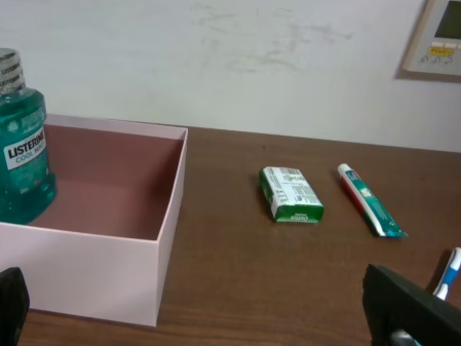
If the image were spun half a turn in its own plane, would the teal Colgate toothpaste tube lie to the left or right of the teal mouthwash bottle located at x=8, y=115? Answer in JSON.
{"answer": "left"}
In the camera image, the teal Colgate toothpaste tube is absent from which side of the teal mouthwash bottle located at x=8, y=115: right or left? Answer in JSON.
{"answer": "left"}
